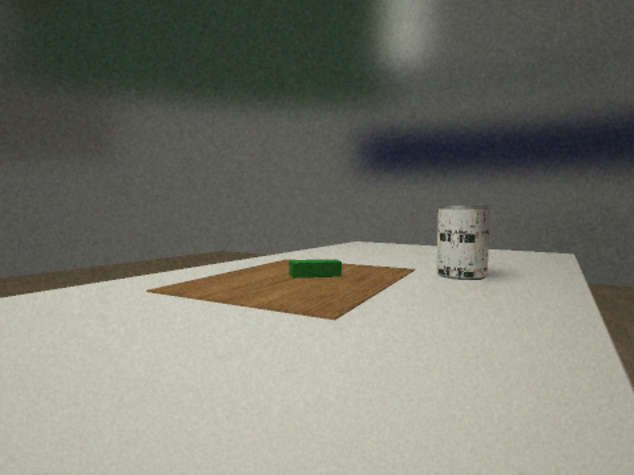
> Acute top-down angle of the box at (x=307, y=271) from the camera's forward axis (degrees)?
74
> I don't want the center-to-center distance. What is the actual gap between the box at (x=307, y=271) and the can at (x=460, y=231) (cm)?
15.4
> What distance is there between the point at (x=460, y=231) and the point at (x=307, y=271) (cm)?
23.1
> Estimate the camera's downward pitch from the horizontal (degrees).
4
